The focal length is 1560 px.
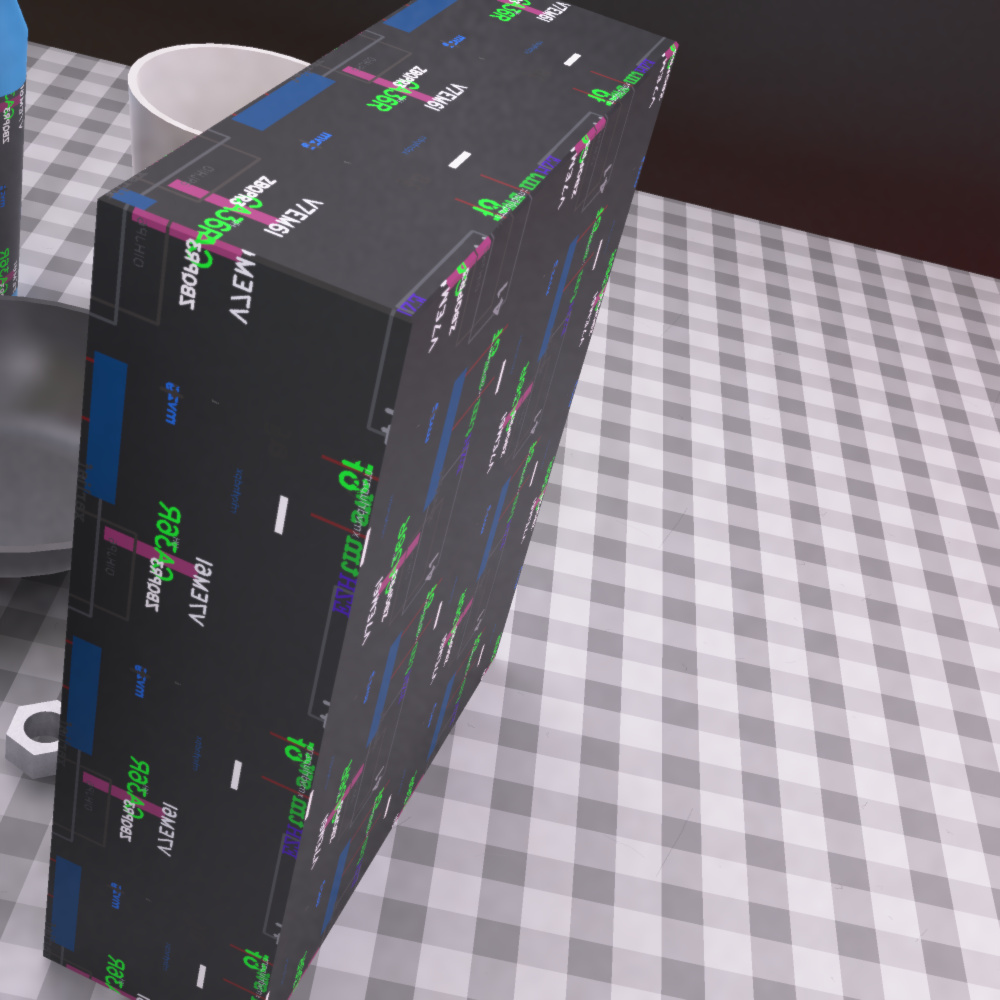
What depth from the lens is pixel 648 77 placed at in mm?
373

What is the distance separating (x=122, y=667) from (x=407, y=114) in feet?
0.428

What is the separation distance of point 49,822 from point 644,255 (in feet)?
1.496

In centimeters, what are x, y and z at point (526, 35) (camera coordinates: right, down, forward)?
(0.6, -11.2, 37.4)

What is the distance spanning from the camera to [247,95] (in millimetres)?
611

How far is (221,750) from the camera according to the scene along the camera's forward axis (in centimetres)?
33.1

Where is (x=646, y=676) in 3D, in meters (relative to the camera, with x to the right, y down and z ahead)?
(0.050, 0.060, 0.532)

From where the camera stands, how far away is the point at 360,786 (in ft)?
1.245

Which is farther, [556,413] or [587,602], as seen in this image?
[587,602]

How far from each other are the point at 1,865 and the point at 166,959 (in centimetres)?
6.6

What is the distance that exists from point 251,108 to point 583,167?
0.076m

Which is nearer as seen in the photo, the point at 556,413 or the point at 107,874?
the point at 107,874

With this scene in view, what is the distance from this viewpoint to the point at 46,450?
1.806 feet

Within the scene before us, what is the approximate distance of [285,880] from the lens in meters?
0.346

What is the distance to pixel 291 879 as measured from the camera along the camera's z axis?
345mm

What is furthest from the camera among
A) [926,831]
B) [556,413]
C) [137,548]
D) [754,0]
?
[754,0]

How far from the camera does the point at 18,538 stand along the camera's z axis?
511mm

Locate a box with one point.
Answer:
(320, 469)
